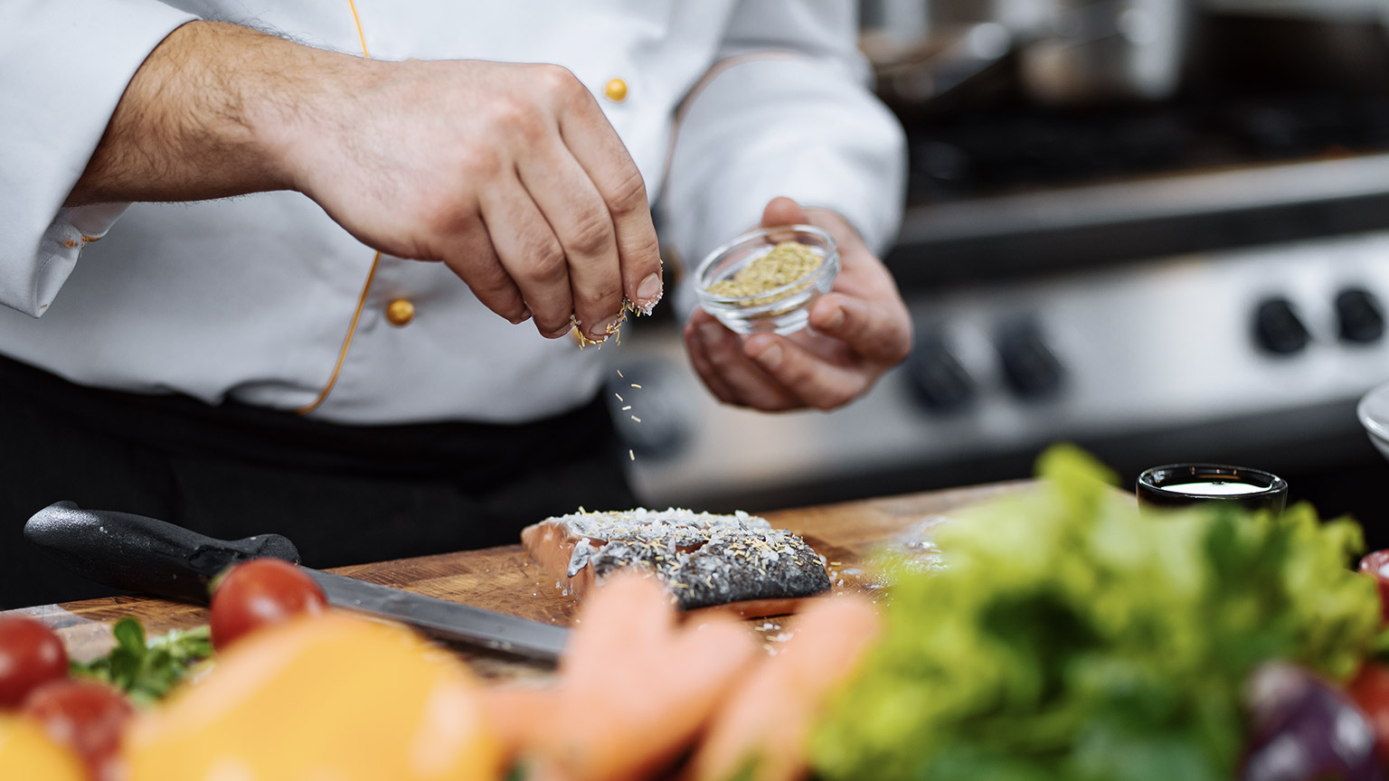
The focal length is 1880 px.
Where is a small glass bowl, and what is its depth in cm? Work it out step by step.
Location: (774, 300)
Opposite edges: (699, 303), (837, 258)
Size in the image = √((837 − 699)² + (303 − 258)²) = 145 px
True size ≈ 7.3 cm
Distance = focal length × true size ÷ size in the image = 1880 × 7.3 ÷ 145 = 94.6 cm
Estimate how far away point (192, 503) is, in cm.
90.6
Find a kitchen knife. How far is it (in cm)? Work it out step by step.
Location: (207, 556)
Opposite edges: (23, 527), (562, 644)
Size in the image = √((562 − 23)² + (644 − 527)²) = 552 px
True size ≈ 22.6 cm
Distance = focal length × true size ÷ size in the image = 1880 × 22.6 ÷ 552 = 77.0 cm
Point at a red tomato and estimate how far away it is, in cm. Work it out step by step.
Location: (261, 597)
Opposite edges: (212, 616), (313, 579)
Size in the image = √((313 − 212)² + (616 − 579)²) = 108 px
True size ≈ 3.7 cm
Distance = focal length × true size ÷ size in the image = 1880 × 3.7 ÷ 108 = 64.4 cm
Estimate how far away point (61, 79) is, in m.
0.760
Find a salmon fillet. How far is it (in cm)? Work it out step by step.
Location: (682, 558)
Opposite edges: (521, 535), (826, 574)
Size in the image = √((826 − 521)² + (574 − 535)²) = 307 px
True size ≈ 13.5 cm
Distance = focal length × true size ÷ size in the image = 1880 × 13.5 ÷ 307 = 82.7 cm
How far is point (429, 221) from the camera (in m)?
0.734
